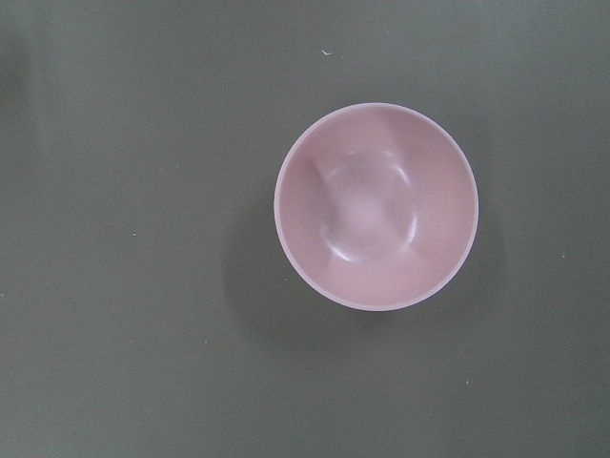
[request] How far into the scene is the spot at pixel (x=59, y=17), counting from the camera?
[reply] 12.7 in
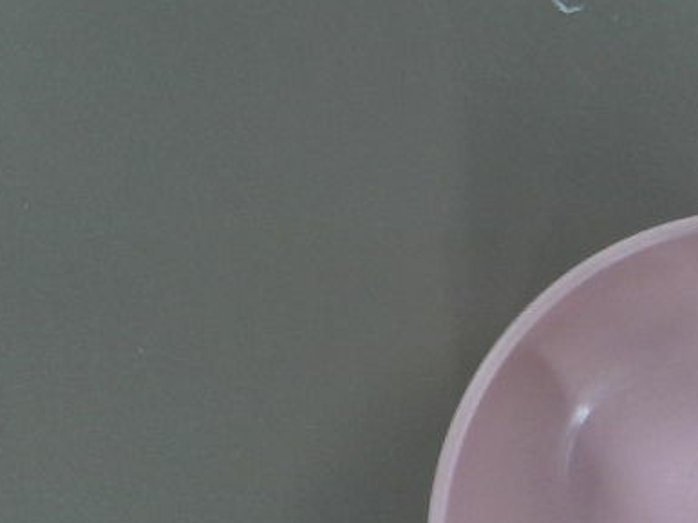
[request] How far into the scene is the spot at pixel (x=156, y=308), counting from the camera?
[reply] 8.7 in
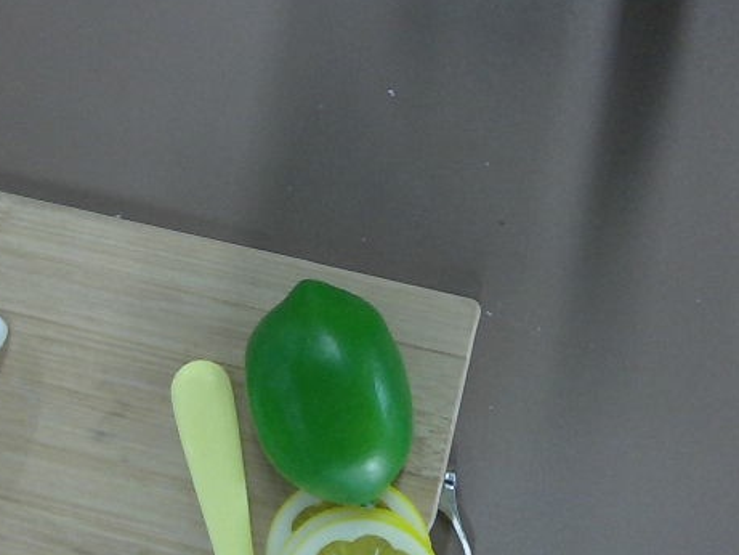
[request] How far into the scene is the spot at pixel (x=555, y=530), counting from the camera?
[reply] 10.9 in
